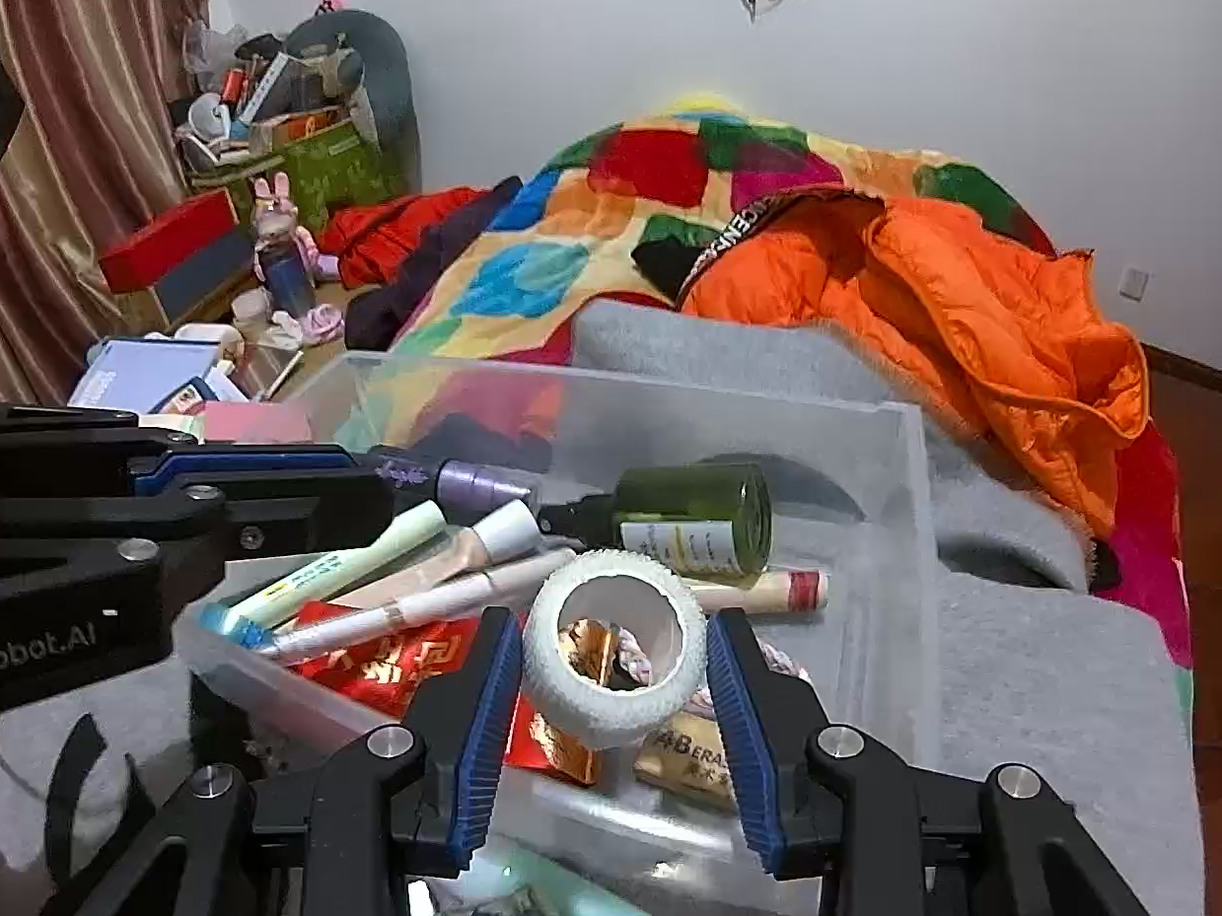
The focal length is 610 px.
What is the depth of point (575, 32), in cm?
131.6
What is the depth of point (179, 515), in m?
0.09
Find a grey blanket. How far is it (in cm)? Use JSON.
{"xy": [1054, 678], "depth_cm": 17.7}
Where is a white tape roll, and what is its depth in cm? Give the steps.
Location: (627, 590)
Opposite edges: (531, 701), (690, 590)
Apparent span = √((690 − 531)² + (701 − 590)²) = 194 px
Real span ≈ 4.0 cm
Depth = focal length × real span / apparent span = 610 × 4.0 / 194 = 12.6 cm
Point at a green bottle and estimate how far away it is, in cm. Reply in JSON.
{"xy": [704, 519], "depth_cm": 21.0}
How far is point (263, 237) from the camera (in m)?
0.98
